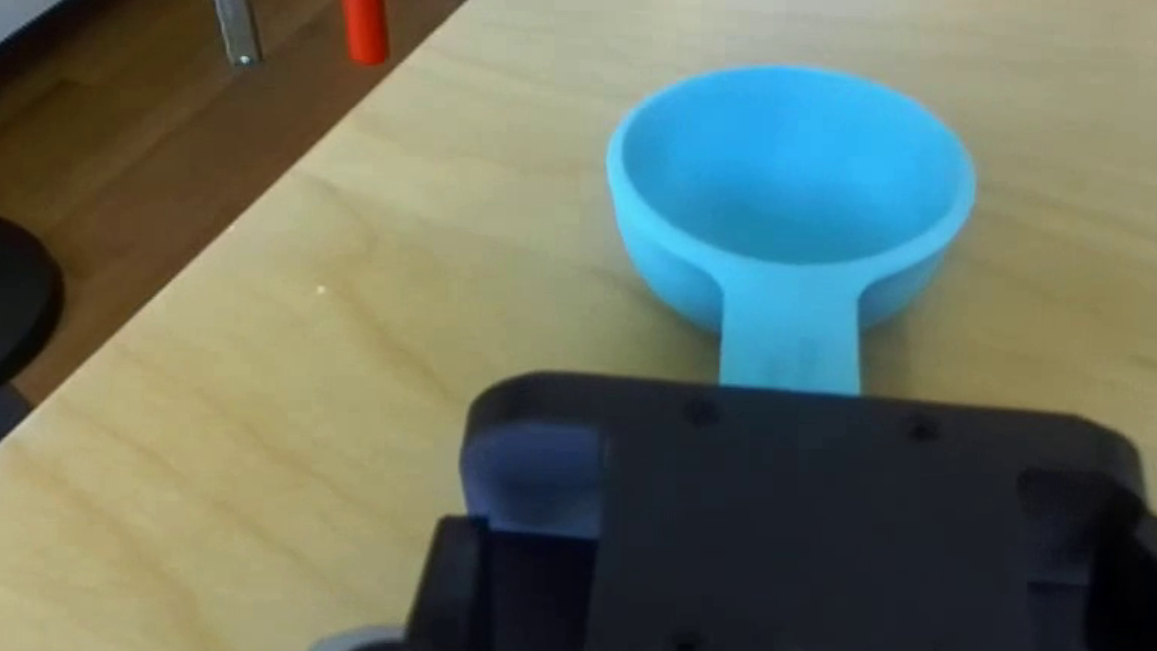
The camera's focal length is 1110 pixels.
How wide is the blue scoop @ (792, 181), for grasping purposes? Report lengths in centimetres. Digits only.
6.6
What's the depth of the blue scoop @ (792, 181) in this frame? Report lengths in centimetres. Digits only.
24.2
